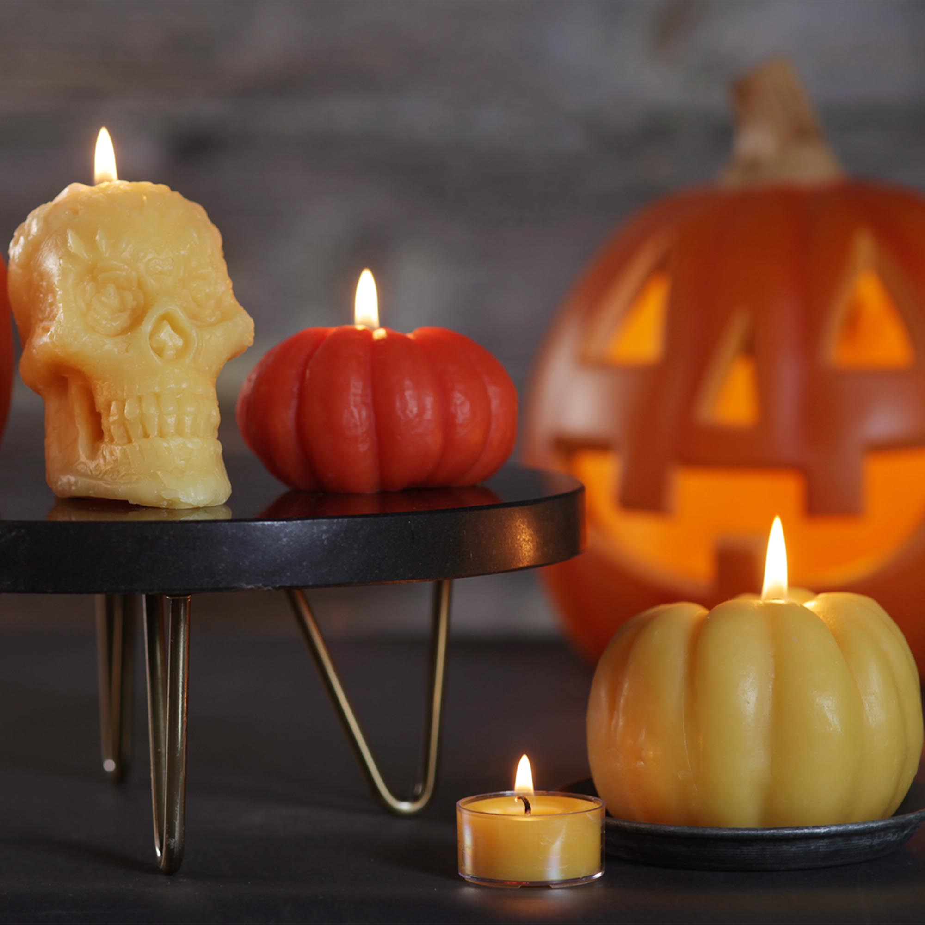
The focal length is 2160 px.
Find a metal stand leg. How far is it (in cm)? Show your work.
Position in the image: (166, 719)
Edge pixels: (166, 597), (169, 872)
Span in the image = √((169 - 166)² + (872 - 597)²) = 275 px
Real span ≈ 7.5 cm
Depth = focal length · real span / span in the image = 2160 · 7.5 / 275 = 58.9 cm
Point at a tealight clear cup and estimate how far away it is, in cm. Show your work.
Position in the image: (530, 838)
Edge pixels: (458, 838), (602, 840)
Span in the image = √((602 - 458)² + (840 - 838)²) = 144 px
Real span ≈ 3.9 cm
Depth = focal length · real span / span in the image = 2160 · 3.9 / 144 = 58.5 cm
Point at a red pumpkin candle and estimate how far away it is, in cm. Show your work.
Position in the image: (378, 406)
Edge pixels: (239, 403), (514, 409)
Span in the image = √((514 - 239)² + (409 - 403)²) = 275 px
Real span ≈ 7.7 cm
Depth = focal length · real span / span in the image = 2160 · 7.7 / 275 = 60.5 cm
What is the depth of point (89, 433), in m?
0.591
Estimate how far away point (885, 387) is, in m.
0.827
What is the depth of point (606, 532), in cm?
87.7
